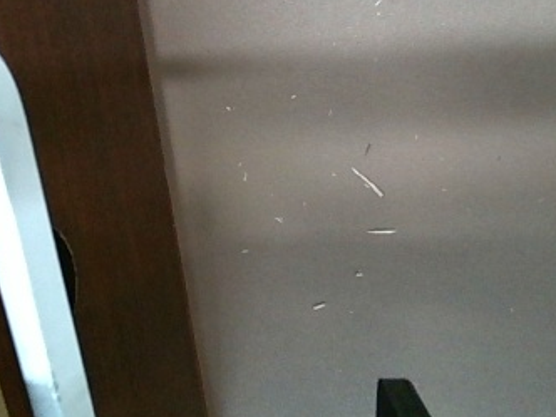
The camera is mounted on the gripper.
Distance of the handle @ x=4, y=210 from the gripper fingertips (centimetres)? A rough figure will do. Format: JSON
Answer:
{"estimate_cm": 7}
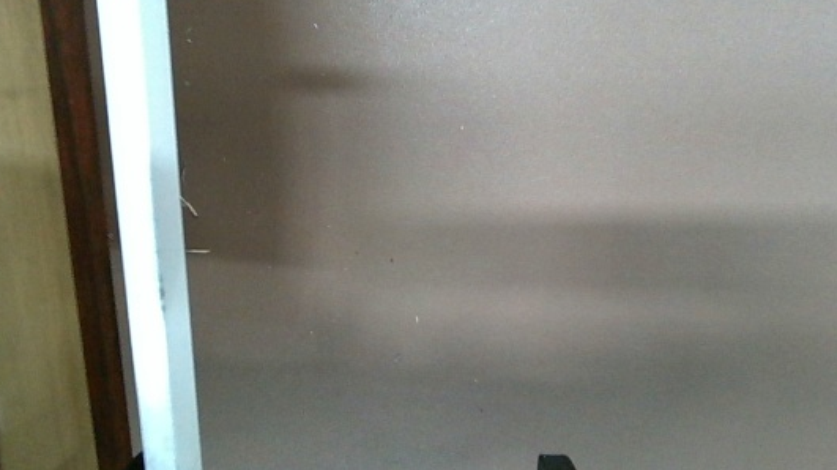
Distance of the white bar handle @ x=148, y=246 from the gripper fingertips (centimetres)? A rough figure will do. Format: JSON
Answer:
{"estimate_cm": 8}
